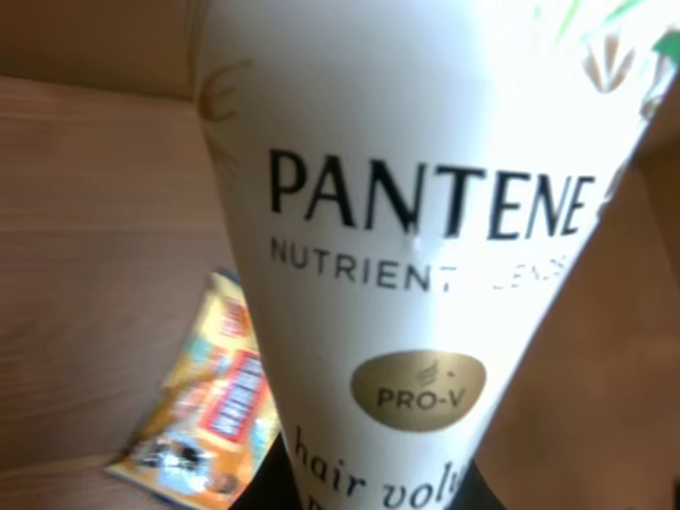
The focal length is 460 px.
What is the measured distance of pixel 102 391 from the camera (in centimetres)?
43.6

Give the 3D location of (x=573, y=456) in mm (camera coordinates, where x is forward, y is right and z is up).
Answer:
(676, 351, -304)

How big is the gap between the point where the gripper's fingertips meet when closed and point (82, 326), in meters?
0.429

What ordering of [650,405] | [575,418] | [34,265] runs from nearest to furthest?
[34,265]
[575,418]
[650,405]

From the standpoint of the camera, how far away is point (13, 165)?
45.9 centimetres

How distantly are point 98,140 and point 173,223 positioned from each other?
0.117 metres

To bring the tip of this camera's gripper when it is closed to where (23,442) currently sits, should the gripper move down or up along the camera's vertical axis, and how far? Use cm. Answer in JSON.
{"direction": "down", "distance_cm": 12.7}

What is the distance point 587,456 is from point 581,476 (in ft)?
0.107

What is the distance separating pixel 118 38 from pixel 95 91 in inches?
3.47

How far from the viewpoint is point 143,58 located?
483 mm

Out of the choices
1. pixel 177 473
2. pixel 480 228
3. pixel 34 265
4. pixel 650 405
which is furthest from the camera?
pixel 650 405

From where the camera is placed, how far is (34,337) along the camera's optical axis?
0.425 meters

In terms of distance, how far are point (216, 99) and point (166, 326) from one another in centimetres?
46.8

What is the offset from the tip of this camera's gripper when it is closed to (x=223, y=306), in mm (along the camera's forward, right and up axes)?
(392, -124, -20)

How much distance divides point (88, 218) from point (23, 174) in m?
0.072

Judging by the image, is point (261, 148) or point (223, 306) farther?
point (223, 306)

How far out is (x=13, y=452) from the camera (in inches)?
15.52

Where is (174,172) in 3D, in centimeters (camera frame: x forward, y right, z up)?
(53.0, -18.8, 9.5)

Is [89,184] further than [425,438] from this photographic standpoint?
Yes

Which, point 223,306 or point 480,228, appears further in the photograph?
point 223,306

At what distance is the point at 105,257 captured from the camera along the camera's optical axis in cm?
47.1

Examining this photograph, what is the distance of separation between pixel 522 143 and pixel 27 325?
49.3 centimetres

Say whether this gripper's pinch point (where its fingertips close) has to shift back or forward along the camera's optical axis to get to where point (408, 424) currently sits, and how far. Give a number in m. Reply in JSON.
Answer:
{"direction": "back", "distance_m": 0.045}

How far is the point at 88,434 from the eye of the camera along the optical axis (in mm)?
421

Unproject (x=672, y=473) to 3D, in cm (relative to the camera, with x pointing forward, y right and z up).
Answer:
(76.8, 57.4, -37.8)

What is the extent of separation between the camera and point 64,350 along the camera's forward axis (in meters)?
0.432

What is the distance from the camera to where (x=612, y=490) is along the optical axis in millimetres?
693
